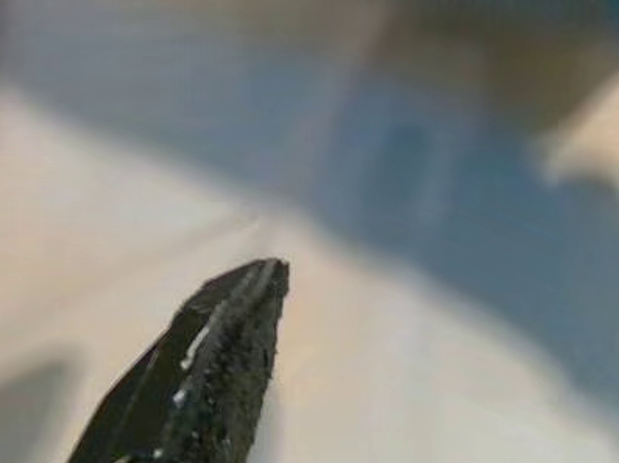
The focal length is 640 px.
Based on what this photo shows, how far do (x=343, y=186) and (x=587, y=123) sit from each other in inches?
4.71

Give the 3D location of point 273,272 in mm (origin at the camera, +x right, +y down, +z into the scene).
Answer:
(-6, 7, 111)

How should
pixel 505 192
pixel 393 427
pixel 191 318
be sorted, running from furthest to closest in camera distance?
1. pixel 505 192
2. pixel 393 427
3. pixel 191 318

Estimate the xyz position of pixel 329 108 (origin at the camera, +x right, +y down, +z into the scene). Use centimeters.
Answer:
(0.8, -4.9, 25.0)

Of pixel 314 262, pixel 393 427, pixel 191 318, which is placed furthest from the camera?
pixel 314 262

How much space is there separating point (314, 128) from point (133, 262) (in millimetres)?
84

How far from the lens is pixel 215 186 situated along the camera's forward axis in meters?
0.226

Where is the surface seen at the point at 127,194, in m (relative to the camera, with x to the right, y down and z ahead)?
(-0.060, -0.013, 0.218)

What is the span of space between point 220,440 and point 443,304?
0.473 ft

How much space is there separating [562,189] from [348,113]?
9.2cm

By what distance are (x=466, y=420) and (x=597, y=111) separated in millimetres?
158

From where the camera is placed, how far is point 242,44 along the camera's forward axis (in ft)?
0.849

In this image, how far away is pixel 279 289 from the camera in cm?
11.1

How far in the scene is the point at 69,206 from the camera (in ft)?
0.695

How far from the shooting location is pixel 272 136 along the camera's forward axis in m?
0.240

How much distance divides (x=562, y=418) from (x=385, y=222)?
8.7cm

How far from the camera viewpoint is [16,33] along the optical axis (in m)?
0.236

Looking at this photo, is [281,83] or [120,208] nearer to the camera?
[120,208]

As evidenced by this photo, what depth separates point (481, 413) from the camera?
0.202 meters

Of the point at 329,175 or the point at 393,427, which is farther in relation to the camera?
the point at 329,175

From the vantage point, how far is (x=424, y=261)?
225 mm

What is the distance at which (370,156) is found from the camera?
9.55 inches
